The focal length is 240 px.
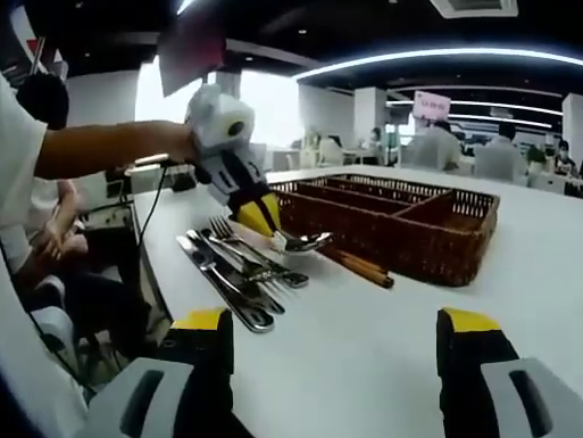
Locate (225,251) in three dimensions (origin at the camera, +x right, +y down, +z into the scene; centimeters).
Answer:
(-8.2, 4.1, 29.0)

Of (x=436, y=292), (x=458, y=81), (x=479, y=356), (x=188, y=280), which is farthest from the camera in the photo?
(x=458, y=81)

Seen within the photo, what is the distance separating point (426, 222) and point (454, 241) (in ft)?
0.433

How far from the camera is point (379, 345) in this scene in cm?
13.8

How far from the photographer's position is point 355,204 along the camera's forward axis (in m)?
0.359

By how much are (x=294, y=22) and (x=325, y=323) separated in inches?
139.13

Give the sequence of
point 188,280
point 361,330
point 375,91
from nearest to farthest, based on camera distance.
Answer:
point 361,330 → point 188,280 → point 375,91

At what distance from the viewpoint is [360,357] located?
129mm

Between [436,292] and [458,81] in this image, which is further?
[458,81]

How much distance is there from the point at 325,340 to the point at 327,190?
0.288 metres

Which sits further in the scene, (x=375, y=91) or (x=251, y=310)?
(x=375, y=91)

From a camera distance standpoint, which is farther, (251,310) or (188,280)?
(188,280)

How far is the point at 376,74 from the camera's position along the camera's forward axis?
3.847 meters

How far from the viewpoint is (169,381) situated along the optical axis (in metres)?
0.057

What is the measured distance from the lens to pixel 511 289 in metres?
0.156

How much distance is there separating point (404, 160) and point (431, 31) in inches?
79.72

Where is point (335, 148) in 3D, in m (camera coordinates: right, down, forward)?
(0.627, -1.024, 3.353)

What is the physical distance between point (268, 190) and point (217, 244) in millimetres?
100

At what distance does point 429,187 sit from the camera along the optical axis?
401 mm

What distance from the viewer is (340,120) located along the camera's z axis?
486.2 centimetres

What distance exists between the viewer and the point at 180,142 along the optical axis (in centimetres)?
30.3

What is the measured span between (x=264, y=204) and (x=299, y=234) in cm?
8.1

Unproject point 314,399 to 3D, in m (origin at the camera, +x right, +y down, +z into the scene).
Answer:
(0.008, 0.097, 0.103)
